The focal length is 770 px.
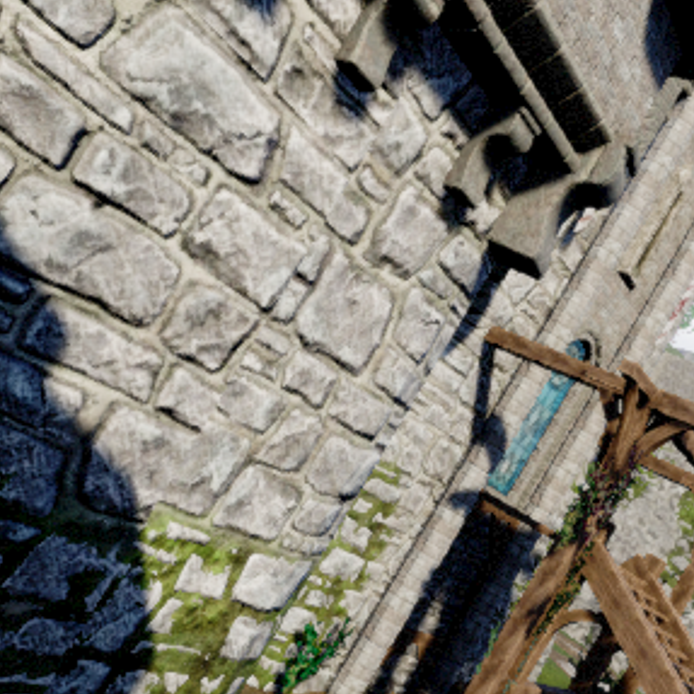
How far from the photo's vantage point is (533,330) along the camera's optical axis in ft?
49.6

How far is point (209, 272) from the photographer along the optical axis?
18.6 ft

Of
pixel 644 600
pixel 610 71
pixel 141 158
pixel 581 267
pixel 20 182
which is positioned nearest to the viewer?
pixel 20 182

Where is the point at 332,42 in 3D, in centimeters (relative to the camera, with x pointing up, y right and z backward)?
(209, -8, -575)

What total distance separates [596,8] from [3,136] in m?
4.73

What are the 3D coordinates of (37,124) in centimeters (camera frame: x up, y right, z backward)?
(123, -174, -473)

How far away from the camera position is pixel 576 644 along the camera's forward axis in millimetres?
34241

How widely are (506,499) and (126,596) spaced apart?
11.6m

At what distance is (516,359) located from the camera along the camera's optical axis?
49.4ft

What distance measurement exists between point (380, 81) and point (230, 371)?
239 cm

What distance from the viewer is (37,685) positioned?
5773 mm

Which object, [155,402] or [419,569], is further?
[419,569]

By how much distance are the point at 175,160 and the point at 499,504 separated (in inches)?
422

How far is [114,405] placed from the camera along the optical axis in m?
5.51

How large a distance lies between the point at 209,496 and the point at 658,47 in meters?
5.77

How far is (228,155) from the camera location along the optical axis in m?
5.51

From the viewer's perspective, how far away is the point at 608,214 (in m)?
15.5

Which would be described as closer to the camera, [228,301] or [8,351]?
[8,351]

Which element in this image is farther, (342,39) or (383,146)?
(383,146)

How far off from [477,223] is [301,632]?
921cm

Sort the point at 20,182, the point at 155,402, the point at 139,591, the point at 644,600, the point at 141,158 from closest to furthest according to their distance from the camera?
the point at 20,182 < the point at 141,158 < the point at 155,402 < the point at 139,591 < the point at 644,600

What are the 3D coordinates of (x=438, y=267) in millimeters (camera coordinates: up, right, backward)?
(686, 852, -7085)

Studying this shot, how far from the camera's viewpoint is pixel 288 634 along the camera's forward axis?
13537mm
